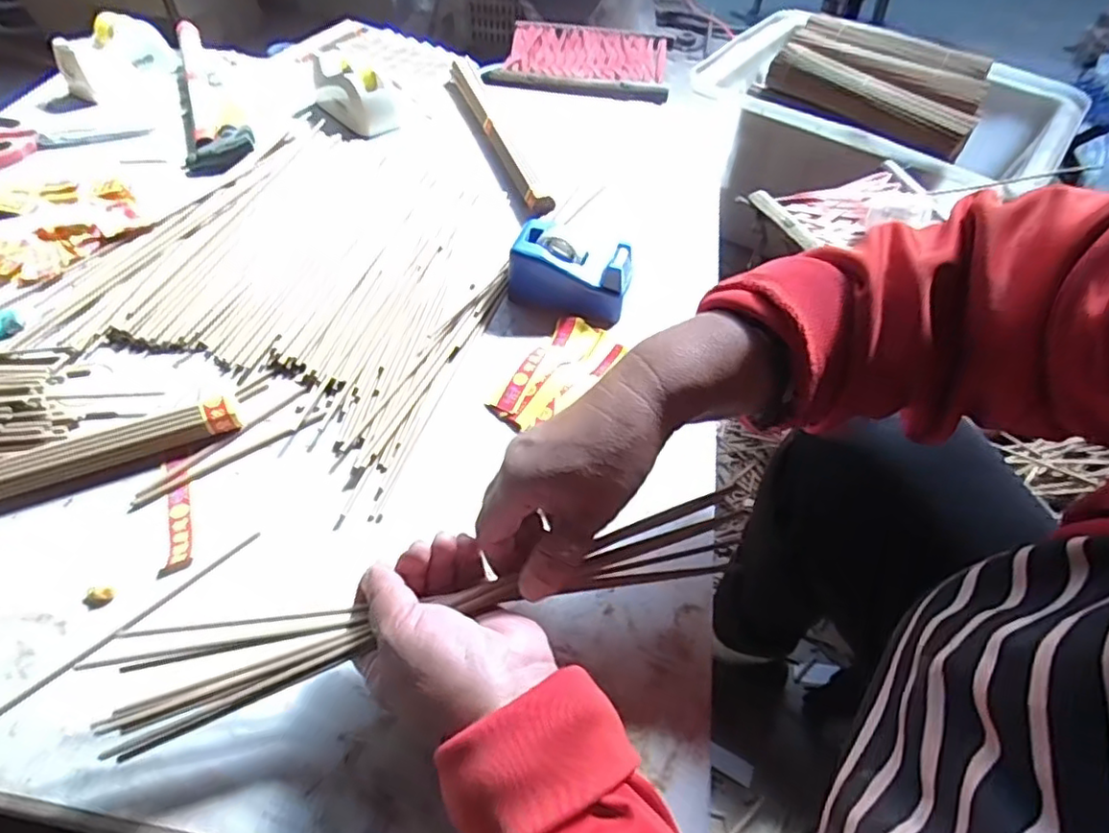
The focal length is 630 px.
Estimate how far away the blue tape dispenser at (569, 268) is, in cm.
52.2
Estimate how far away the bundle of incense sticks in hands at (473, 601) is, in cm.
31.7
